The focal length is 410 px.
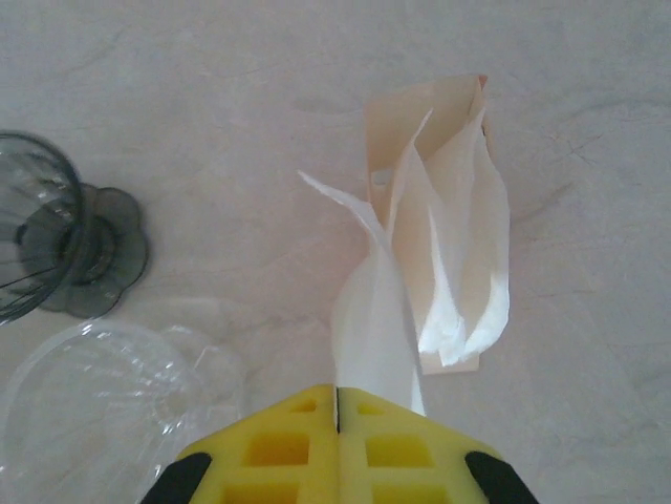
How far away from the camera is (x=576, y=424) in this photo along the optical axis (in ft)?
0.799

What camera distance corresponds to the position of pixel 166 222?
291 mm

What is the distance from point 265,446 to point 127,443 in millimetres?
251

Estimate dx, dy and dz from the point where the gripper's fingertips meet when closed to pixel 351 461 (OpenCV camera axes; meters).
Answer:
(0.002, -0.004, -0.032)

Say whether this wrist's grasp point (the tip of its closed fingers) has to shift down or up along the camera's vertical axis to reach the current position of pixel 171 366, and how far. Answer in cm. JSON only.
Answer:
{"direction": "down", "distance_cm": 4.1}

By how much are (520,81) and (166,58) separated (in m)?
0.260

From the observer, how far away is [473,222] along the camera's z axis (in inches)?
6.80

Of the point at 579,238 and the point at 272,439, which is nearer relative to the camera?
the point at 272,439

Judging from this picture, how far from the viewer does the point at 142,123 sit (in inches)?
12.04

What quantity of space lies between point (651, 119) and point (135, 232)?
1.163 ft

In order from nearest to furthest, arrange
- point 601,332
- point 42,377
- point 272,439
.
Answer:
point 272,439 < point 42,377 < point 601,332

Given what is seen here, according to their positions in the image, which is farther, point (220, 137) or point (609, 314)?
point (220, 137)

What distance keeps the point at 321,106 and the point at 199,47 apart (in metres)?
0.108

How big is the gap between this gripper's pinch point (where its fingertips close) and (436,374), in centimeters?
18.1

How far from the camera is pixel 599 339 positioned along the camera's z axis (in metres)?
0.250

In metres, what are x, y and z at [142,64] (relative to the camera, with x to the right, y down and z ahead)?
(-0.145, -0.145, 0.314)

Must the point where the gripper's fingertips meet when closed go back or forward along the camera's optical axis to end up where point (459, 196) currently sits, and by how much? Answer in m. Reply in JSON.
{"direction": "forward", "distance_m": 0.073}

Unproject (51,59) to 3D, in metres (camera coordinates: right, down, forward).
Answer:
(-0.221, -0.154, 0.323)

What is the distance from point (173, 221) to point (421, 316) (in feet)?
0.623

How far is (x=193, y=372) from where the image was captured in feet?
0.893

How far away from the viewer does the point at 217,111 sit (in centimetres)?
30.1

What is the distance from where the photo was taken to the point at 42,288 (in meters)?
0.206

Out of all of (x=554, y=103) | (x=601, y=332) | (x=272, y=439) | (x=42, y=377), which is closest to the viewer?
(x=272, y=439)

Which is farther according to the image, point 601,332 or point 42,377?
point 601,332

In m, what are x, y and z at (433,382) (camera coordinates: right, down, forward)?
(0.064, 0.080, 0.256)

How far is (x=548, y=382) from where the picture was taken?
249 mm

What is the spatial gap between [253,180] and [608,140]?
9.43 inches
